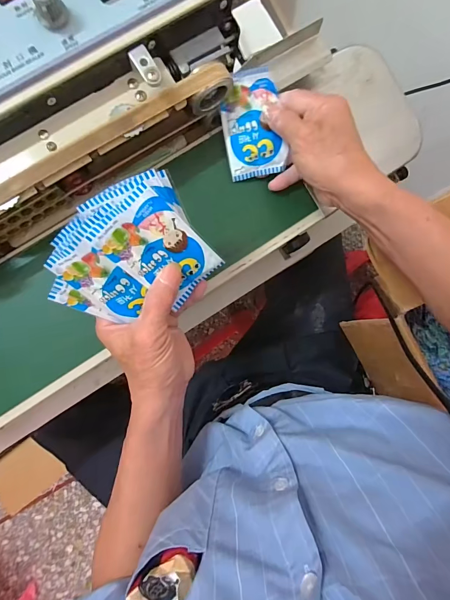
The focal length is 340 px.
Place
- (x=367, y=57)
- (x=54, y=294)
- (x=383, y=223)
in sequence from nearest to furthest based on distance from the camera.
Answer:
(x=54, y=294) → (x=383, y=223) → (x=367, y=57)

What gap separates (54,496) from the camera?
117.7 centimetres

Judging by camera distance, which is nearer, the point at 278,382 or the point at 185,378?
the point at 185,378

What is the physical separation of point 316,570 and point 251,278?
44.6 cm

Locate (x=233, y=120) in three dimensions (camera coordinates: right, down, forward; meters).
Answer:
(0.009, -0.192, 0.363)

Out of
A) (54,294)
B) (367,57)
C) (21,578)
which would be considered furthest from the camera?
(21,578)

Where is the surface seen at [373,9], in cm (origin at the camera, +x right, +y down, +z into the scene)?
(42.4, -83.0, 96.6)

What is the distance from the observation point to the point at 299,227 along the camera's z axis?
1.320ft

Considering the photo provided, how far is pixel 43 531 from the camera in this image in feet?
3.847

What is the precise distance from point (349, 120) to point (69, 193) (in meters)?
0.287

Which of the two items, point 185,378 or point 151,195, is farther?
point 185,378

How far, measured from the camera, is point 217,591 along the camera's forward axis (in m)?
0.203

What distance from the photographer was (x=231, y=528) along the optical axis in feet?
0.810

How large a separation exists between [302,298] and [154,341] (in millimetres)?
378

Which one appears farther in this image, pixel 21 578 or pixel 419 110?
pixel 21 578

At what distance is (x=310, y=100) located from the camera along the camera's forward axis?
0.329m

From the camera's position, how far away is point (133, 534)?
31.9 centimetres

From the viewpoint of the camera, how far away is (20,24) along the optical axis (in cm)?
27.3

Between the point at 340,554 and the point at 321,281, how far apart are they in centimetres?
45.8

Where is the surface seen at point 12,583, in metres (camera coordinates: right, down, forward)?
(-0.725, 0.970, 1.158)

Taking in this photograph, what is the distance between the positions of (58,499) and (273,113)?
54.01 inches

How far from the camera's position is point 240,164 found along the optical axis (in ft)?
1.238

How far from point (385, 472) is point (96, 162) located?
1.170 feet
